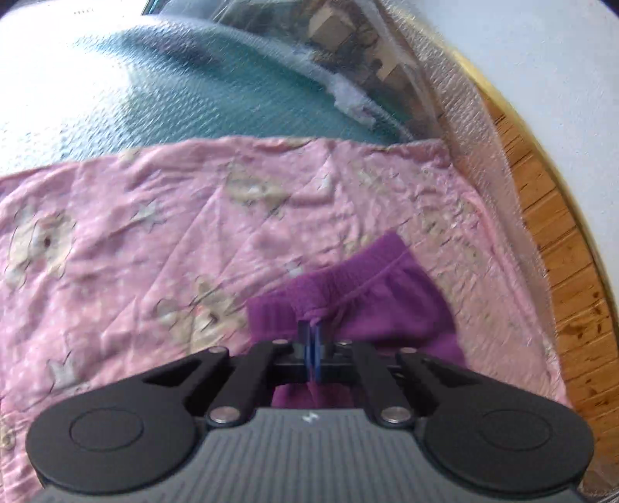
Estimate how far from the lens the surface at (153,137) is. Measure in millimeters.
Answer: ~224 mm.
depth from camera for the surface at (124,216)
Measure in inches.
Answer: ~7 in.
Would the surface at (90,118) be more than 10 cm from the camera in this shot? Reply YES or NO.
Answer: YES.
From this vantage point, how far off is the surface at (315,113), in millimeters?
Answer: ~399 mm.
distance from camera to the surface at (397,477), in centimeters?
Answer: ~4 cm.
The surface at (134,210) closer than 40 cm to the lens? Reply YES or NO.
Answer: YES.
